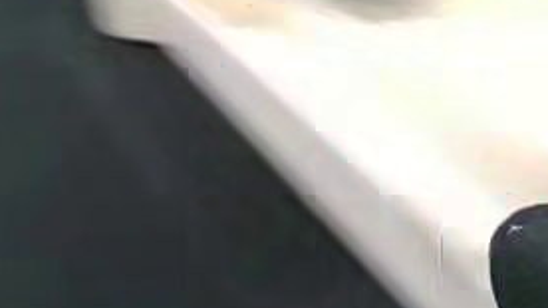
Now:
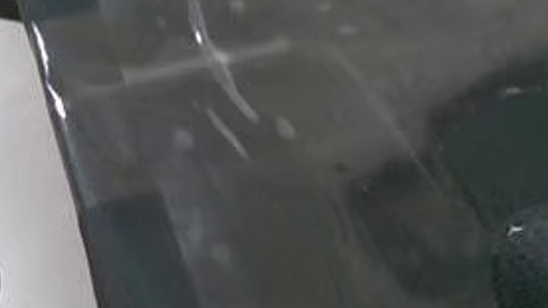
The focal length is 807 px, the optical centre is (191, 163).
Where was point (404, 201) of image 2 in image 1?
out of view
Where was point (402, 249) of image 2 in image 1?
out of view
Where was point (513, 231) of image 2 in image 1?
on the gripper
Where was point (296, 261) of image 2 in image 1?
out of view
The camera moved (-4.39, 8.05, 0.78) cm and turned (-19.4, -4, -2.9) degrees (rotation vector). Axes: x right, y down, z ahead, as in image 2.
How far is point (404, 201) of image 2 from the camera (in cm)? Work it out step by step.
Same point in image 1: out of view, so can't triangulate
Depth by eye ≈ 18.8 cm
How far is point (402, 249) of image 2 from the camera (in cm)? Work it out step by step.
Same point in image 1: out of view, so can't triangulate
Depth by eye ≈ 18.0 cm
